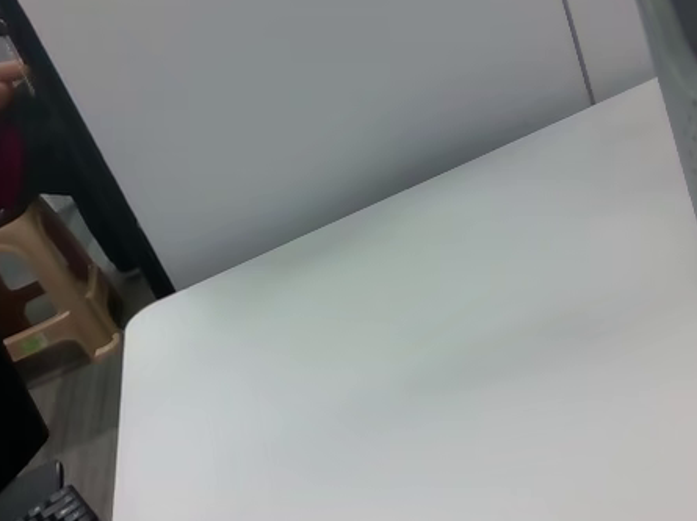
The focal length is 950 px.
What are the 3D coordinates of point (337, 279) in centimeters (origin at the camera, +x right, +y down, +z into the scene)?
(-0.8, 1.4, 68.8)

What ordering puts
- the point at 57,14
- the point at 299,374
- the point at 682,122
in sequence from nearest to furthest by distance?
the point at 682,122, the point at 299,374, the point at 57,14

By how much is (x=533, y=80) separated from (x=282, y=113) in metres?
0.204

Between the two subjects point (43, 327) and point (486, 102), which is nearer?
point (486, 102)

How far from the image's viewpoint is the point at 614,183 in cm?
65.2

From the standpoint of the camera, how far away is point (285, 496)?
0.505 meters

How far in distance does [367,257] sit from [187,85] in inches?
8.02

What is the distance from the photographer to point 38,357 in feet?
7.821

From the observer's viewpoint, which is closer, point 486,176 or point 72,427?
point 486,176

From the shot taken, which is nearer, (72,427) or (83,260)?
(72,427)

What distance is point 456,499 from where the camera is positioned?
1.497 ft

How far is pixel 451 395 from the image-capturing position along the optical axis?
1.719 ft

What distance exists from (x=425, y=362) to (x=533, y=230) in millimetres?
137

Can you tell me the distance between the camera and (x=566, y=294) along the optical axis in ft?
1.849

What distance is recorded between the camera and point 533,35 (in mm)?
762

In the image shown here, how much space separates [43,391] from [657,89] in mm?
1803

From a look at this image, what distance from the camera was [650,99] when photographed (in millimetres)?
741

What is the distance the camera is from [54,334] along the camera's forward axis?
221.9cm

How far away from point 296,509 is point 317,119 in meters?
0.374

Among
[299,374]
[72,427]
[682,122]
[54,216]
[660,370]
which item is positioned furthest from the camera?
[54,216]

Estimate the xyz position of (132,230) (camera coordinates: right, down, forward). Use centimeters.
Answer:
(-18.6, -2.6, 81.1)

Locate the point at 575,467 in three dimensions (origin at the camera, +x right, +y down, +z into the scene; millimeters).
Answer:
(104, 95, 445)

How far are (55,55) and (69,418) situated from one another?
4.829 feet
